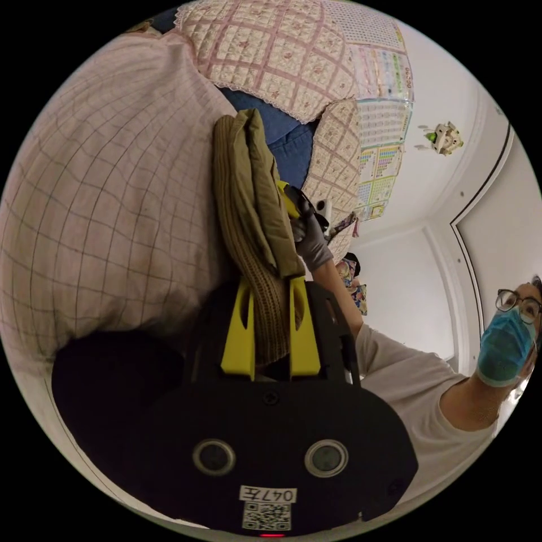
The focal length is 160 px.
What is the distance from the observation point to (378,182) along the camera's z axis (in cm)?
159.8

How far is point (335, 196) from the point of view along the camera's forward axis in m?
1.132

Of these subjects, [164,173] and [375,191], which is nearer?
[164,173]

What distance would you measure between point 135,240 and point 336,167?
116.9 centimetres

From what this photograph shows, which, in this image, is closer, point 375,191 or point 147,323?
point 147,323

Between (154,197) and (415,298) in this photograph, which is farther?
(415,298)

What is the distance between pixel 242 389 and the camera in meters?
0.049

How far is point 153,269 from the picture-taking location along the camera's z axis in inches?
4.32

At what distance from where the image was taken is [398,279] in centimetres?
280.9

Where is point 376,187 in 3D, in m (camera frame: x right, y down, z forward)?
(1.407, -1.214, 1.699)

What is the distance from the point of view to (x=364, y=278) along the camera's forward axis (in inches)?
120.75

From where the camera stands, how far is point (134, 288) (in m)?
0.097

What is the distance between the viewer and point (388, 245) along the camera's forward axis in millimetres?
2978

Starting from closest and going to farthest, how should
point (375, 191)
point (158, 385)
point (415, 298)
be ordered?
point (158, 385), point (375, 191), point (415, 298)

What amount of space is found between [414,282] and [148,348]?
4.090 meters

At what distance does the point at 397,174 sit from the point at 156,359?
2.605m

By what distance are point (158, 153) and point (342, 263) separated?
3048 mm

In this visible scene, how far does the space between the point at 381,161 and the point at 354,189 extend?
29.67 inches

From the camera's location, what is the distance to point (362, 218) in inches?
95.64

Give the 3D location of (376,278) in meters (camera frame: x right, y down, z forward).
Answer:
(2.199, 0.052, 2.978)

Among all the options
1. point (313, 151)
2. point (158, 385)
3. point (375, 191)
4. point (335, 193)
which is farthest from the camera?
point (375, 191)

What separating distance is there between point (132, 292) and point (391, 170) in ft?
8.019

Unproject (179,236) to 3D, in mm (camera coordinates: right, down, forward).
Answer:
(-93, -39, 139)
